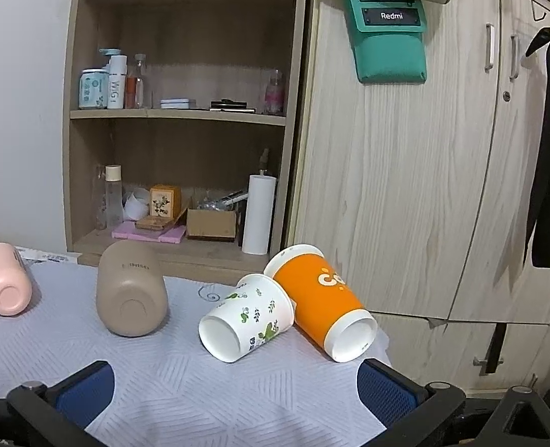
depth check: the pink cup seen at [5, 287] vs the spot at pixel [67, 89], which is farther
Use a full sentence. Comparing how far the pink cup seen at [5, 287] and the spot at pixel [67, 89] are from the camera, the farther is the spot at pixel [67, 89].
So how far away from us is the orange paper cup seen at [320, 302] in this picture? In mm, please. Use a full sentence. The camera sees the orange paper cup seen at [320, 302] at a depth of 390 millimetres.
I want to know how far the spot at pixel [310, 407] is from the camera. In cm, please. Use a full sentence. The spot at pixel [310, 407] has a depth from the camera of 30.9 centimetres.
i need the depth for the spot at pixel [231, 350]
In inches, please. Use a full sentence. The camera is separated from the spot at pixel [231, 350] by 13.7 inches.
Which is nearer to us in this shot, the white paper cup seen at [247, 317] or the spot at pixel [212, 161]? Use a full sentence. Of the white paper cup seen at [247, 317] and the spot at pixel [212, 161], the camera is closer to the white paper cup seen at [247, 317].
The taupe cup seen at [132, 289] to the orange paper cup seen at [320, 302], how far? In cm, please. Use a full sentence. The real-world distance between the taupe cup seen at [132, 289] and the orange paper cup seen at [320, 302] is approximately 19.3 centimetres.
